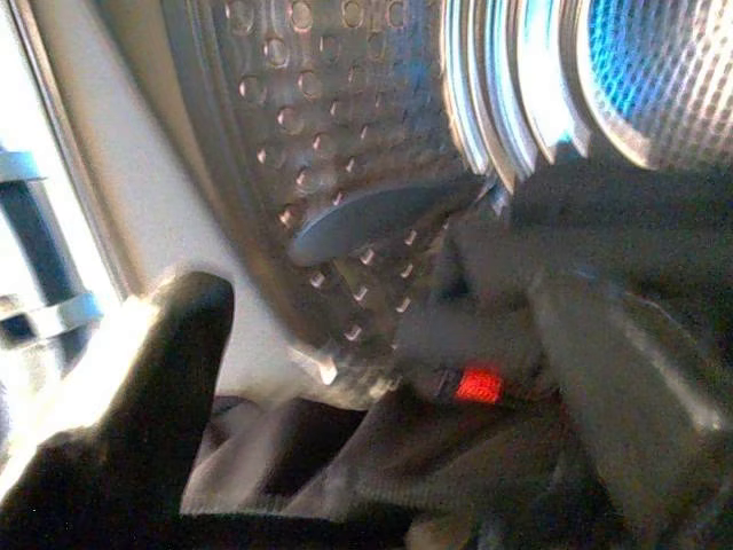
Q: Which sits further from the lens, the point at 625,350 or the point at 505,73?
1: the point at 625,350 2: the point at 505,73
A: 2
Q: please estimate depth for the point at 662,92
1: 83cm 2: 48cm 3: 28cm
A: 2
Q: Roughly how far is the point at 182,62 from the point at 708,112 in the actual scene?
1: 48cm 2: 31cm
A: 1
Q: i need the depth for the point at 65,147
1: 16cm 2: 27cm 3: 44cm 4: 72cm
A: 2
Q: The point at 708,112 is how far from the camera?
1: 87cm 2: 46cm
A: 2
Q: What's the straight distance from the point at 505,73 over to the point at 125,332?
1: 191cm 2: 56cm 3: 103cm
A: 2
Q: Does the gap between the lens and the point at 125,332 exceed 3cm?
1: Yes 2: No
A: 1
